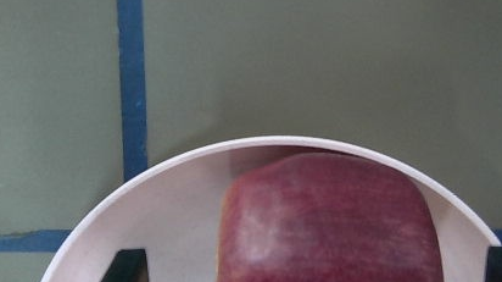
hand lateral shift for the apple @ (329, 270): right by 0.004 m
